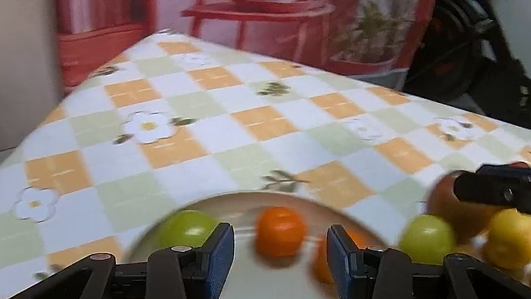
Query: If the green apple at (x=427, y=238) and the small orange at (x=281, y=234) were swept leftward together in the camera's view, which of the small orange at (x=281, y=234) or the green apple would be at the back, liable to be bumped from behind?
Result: the green apple
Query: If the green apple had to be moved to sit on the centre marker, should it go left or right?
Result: left
